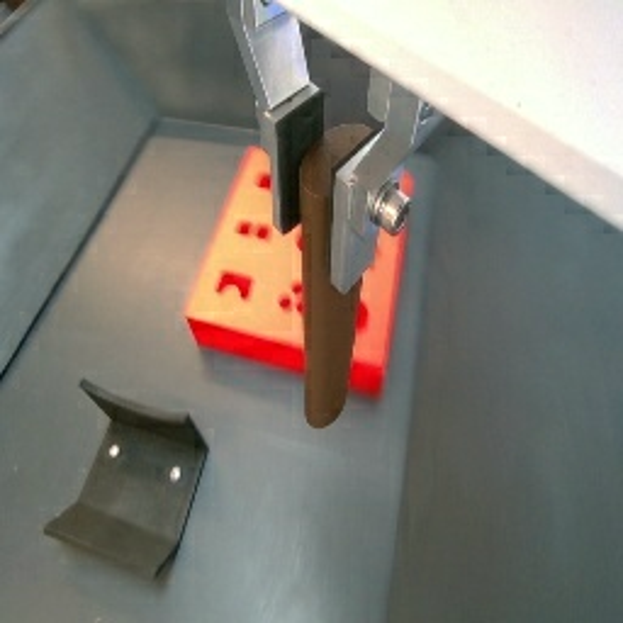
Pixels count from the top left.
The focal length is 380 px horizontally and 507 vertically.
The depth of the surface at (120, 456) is 41.0 cm.
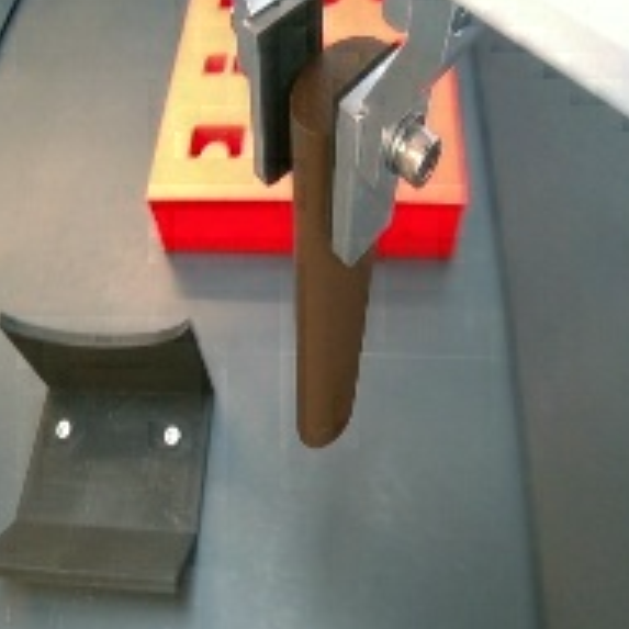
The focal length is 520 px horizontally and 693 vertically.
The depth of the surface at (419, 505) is 32.6 cm.
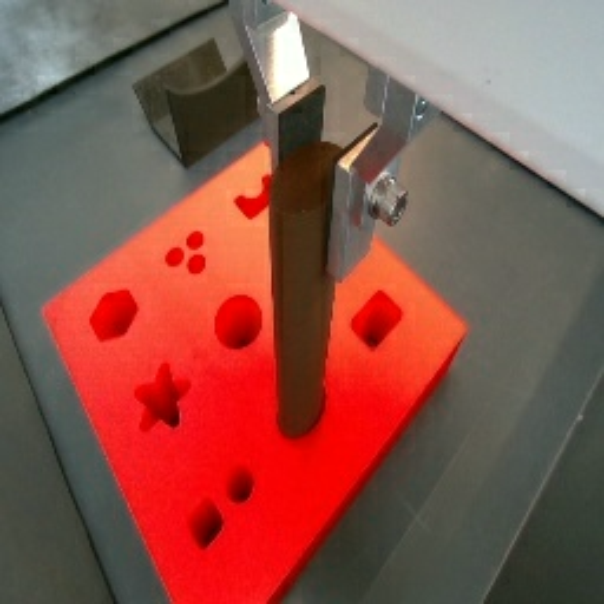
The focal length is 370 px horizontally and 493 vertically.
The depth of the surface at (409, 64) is 7.0 cm.
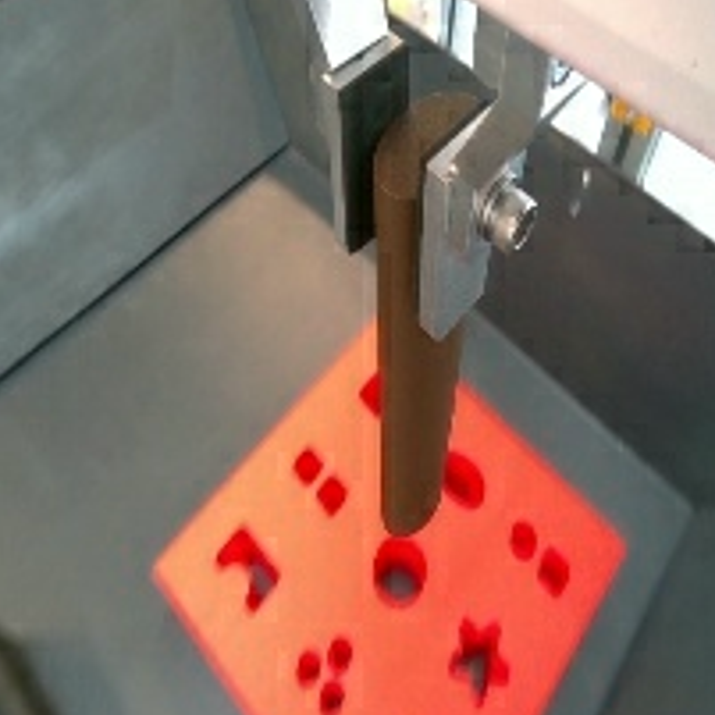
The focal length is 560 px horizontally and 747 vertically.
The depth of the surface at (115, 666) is 39.1 cm.
